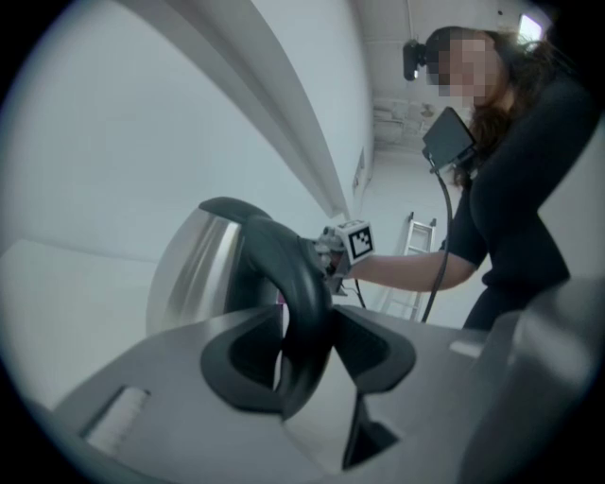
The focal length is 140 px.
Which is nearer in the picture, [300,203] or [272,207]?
[272,207]

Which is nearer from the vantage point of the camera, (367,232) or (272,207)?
(367,232)

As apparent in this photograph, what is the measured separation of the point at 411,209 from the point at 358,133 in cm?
135.7

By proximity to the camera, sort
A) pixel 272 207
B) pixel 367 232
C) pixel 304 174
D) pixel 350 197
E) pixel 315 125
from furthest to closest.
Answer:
pixel 350 197 > pixel 304 174 > pixel 272 207 > pixel 315 125 > pixel 367 232

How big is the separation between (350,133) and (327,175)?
361mm

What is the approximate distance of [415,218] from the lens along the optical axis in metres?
1.667

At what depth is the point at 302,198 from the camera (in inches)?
34.91

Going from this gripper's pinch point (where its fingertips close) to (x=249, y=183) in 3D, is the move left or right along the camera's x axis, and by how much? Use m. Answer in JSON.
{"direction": "left", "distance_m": 0.214}

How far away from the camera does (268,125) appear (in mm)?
483

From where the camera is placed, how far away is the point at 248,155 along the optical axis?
466mm

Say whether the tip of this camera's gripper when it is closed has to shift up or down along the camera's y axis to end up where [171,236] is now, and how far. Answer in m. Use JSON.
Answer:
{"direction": "up", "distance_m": 0.061}

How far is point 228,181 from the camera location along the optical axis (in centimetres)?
43.8

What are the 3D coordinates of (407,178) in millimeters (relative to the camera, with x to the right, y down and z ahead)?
(1606, -932, 1776)

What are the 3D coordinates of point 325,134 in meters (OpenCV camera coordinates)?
(0.109, -0.488, 0.571)

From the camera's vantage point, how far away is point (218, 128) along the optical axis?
33.5 cm

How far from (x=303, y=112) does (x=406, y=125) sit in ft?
6.350

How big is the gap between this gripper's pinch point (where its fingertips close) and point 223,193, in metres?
0.477

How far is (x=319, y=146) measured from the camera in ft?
2.093

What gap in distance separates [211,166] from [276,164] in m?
0.312

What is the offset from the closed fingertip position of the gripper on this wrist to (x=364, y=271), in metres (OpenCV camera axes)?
(0.132, 0.020, 0.191)

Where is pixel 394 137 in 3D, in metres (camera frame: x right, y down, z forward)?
(1.386, -1.529, 1.641)

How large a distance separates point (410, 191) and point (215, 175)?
7.751 ft

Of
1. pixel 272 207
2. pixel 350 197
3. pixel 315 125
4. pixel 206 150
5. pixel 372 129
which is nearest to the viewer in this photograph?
pixel 206 150

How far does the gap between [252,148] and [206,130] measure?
189mm

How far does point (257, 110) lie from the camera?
410 millimetres

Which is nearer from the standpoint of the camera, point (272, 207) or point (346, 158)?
point (272, 207)

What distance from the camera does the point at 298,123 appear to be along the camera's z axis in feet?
1.735
